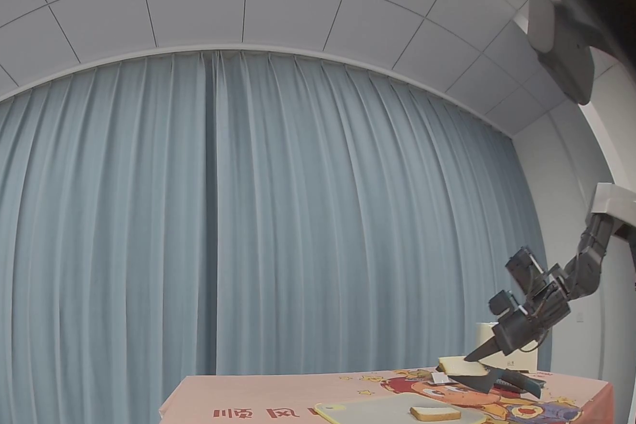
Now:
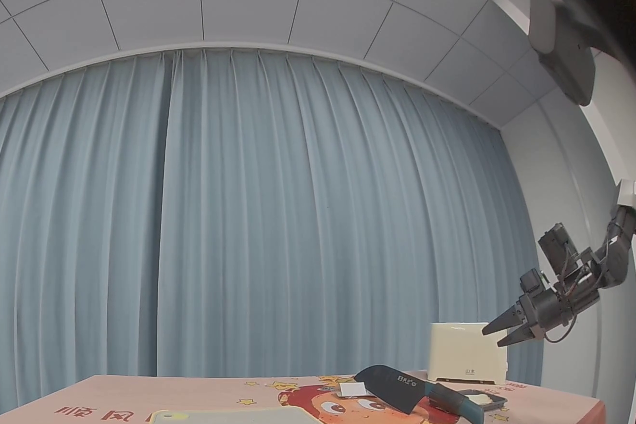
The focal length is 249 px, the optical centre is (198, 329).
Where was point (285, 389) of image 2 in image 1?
[379, 381]
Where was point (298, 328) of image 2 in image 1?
[347, 326]
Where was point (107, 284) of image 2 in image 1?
[162, 283]
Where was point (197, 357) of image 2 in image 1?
[255, 356]
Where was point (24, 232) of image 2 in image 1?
[64, 228]
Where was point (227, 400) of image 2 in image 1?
[349, 392]
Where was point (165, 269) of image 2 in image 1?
[223, 269]
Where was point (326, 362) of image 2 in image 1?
[372, 359]
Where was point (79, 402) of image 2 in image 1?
[222, 404]
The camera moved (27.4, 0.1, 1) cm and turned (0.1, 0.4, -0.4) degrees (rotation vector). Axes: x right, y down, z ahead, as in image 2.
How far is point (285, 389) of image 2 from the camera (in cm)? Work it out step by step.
Match in image 1: (379, 381)
Lens distortion: too large to triangulate
Depth ≈ 56.5 cm
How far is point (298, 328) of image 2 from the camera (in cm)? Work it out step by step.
Match in image 1: (347, 326)
Lens distortion: too large to triangulate
Depth ≈ 116.2 cm
